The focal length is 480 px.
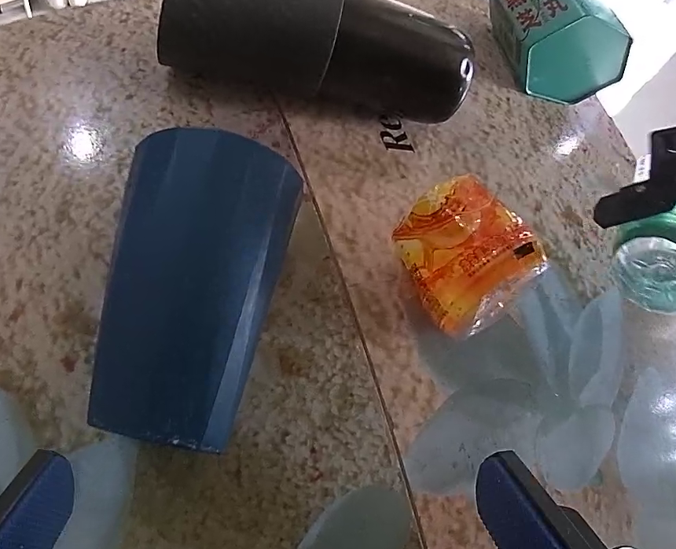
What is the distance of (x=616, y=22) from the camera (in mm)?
290

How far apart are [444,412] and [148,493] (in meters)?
0.148

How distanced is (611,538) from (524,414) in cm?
11.0

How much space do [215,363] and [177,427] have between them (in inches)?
1.02

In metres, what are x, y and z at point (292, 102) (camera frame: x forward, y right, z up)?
(0.286, -0.026, 0.107)

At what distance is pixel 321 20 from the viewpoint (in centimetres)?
22.8

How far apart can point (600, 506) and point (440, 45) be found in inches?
11.31

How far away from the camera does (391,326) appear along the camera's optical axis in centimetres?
24.5

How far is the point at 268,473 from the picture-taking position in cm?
20.0

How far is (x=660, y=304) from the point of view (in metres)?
0.231

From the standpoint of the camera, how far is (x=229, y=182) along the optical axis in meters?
0.171

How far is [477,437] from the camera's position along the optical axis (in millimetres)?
234

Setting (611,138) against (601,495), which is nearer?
(601,495)

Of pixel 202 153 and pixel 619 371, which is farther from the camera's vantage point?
pixel 619 371

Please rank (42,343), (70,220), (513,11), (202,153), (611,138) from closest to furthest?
(202,153)
(42,343)
(70,220)
(513,11)
(611,138)

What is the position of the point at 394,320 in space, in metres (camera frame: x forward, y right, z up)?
(0.247, 0.029, -0.023)

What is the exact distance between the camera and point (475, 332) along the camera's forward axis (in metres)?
0.241

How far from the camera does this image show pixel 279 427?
0.210 m

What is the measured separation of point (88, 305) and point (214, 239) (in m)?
0.087

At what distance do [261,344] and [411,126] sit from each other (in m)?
0.177

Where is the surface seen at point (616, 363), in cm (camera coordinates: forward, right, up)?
(28.3, 19.0, -5.5)

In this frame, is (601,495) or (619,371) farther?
(619,371)

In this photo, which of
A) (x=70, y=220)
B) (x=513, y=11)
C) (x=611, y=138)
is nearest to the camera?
(x=70, y=220)
